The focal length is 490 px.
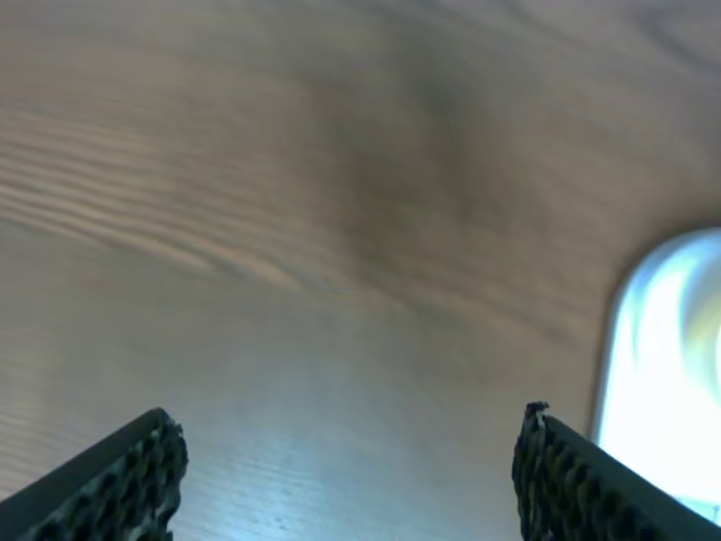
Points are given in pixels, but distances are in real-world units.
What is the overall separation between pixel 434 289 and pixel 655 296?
13.0 centimetres

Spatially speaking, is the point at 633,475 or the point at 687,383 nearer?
the point at 633,475

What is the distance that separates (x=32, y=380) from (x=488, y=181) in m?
0.326

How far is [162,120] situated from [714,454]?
0.406 m

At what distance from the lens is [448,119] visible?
1.122 feet

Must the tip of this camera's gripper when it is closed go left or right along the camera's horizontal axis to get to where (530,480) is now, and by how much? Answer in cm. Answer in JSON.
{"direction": "right", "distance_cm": 3.5}

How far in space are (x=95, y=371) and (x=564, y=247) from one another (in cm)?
31.6

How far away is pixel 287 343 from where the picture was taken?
312mm

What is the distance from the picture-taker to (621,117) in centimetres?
34.5

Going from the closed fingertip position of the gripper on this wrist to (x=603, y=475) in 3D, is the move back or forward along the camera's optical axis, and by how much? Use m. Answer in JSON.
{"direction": "back", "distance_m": 0.025}

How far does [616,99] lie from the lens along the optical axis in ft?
1.139

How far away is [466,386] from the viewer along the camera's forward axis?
1.019ft

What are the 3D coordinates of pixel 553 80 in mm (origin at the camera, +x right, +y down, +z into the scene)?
(138, -136, 349)

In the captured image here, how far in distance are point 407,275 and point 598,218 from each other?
0.136 meters

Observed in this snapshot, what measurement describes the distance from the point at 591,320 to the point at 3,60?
0.446 metres

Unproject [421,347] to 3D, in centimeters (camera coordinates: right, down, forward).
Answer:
(3.9, 5.0, 31.4)

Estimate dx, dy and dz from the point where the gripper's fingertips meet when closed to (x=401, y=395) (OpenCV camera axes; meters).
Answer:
(0.028, 0.045, 0.213)

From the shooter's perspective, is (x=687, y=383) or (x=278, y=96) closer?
(x=687, y=383)

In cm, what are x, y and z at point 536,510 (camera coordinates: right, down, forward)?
(3.3, 4.5, 9.1)

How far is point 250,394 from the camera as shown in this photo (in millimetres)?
306

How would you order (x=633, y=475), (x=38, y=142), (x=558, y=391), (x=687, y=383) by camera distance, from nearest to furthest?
(x=633, y=475) < (x=687, y=383) < (x=558, y=391) < (x=38, y=142)

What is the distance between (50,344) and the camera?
308 millimetres

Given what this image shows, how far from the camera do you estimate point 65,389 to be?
0.304 m

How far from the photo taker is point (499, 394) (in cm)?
31.0

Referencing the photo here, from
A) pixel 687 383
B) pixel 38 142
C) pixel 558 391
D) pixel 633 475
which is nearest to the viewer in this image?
pixel 633 475

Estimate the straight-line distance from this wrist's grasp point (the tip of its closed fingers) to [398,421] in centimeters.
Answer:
22.1
